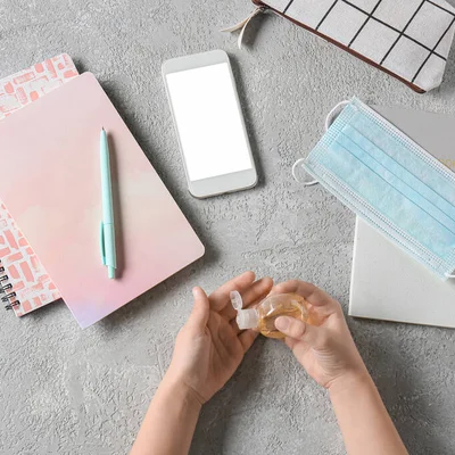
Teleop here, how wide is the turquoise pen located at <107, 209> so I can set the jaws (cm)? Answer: Best guess: 1.0 centimeters.
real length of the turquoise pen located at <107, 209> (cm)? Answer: About 14.2 centimeters, I think.
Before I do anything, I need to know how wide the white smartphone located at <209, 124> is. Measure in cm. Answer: Roughly 6.5 centimeters.
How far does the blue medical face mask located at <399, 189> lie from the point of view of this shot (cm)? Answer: The depth is 101.4 centimeters.
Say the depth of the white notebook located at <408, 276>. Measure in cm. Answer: Roughly 100.9 centimeters from the viewpoint.
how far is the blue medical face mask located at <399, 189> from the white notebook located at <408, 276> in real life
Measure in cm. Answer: My estimate is 8.6 centimeters.
